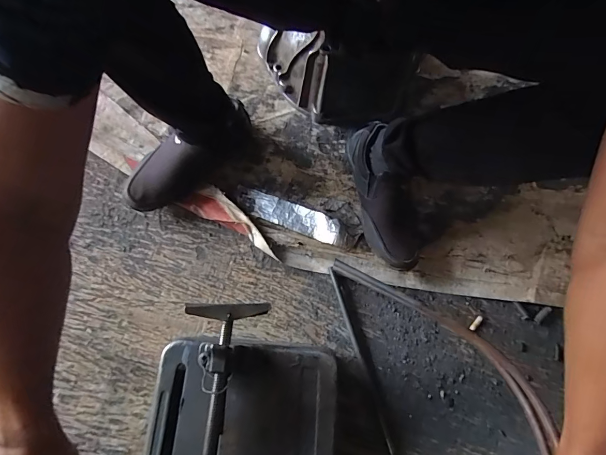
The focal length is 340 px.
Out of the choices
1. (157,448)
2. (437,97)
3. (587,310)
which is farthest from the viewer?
(437,97)

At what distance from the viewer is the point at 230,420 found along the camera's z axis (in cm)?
47.1

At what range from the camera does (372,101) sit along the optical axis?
0.66 metres

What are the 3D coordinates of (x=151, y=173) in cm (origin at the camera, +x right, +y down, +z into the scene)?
(-26.5, -9.5, 59.4)

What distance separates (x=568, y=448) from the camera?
33.6 cm

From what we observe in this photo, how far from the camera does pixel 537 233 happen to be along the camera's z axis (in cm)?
65.9

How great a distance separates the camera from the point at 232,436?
1.529ft

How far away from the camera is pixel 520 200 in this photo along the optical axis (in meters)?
0.68

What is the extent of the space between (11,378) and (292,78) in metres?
0.62

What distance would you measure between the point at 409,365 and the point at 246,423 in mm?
274

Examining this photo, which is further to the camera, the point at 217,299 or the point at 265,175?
the point at 265,175

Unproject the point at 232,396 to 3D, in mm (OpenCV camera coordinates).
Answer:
(-98, 231, 480)

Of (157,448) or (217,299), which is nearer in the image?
(157,448)

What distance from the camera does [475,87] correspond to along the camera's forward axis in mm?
758

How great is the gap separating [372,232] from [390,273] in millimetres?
86

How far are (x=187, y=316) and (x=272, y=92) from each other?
0.47m

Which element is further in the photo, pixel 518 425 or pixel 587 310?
pixel 518 425

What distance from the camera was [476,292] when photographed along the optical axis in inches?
23.91

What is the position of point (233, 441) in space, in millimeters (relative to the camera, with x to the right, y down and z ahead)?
(-93, 283, 465)

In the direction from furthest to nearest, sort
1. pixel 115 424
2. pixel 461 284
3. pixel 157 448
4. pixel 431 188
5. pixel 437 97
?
pixel 437 97
pixel 431 188
pixel 461 284
pixel 115 424
pixel 157 448

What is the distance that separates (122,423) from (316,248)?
1.320ft

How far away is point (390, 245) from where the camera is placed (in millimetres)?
569

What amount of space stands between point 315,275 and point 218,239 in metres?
0.18
